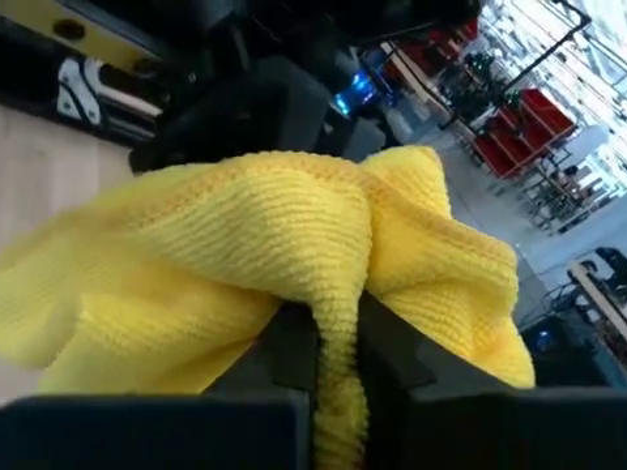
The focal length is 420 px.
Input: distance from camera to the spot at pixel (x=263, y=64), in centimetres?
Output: 11.1 cm.
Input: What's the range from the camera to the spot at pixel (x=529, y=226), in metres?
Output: 3.403 m.
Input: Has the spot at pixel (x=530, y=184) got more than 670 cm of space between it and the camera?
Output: Nope.
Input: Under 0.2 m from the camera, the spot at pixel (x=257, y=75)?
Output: Yep.
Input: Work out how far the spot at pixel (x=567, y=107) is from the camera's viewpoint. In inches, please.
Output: 133.8 in.
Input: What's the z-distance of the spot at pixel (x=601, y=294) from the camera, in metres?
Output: 2.198 m.
